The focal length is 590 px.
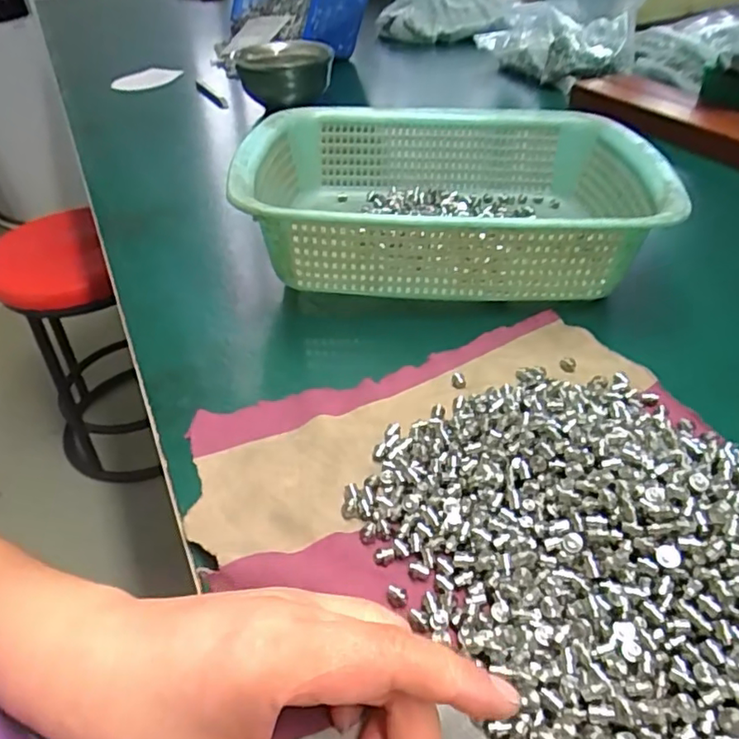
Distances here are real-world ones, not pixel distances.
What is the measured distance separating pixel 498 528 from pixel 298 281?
21.9 cm

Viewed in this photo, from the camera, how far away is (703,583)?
0.756 ft

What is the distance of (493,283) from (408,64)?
2.550 feet

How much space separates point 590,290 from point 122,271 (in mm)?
360

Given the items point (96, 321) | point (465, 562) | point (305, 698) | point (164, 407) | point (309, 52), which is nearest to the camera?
point (305, 698)

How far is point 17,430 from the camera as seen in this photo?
83.36 inches

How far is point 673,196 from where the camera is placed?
14.58 inches

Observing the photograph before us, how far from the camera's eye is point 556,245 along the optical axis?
363 mm

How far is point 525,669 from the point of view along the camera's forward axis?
0.22m

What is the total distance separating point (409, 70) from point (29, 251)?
76.5cm

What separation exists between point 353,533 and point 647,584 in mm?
127

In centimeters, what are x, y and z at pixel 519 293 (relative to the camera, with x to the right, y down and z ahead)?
(10.0, -5.1, 39.3)

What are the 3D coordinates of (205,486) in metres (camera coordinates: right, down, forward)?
(-0.084, 0.060, 0.302)

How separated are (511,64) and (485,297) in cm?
60.1

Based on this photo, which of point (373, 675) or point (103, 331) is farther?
point (103, 331)

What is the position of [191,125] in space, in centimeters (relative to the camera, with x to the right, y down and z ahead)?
(-30.0, -41.2, 99.1)

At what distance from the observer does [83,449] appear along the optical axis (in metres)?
1.25

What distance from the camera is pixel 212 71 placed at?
3.477 ft

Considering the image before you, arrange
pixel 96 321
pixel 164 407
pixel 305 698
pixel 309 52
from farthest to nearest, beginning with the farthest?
pixel 96 321, pixel 309 52, pixel 164 407, pixel 305 698

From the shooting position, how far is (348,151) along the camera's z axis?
0.53 metres

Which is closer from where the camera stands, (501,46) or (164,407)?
(164,407)

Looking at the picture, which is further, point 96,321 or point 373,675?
point 96,321

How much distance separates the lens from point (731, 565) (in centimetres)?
22.9
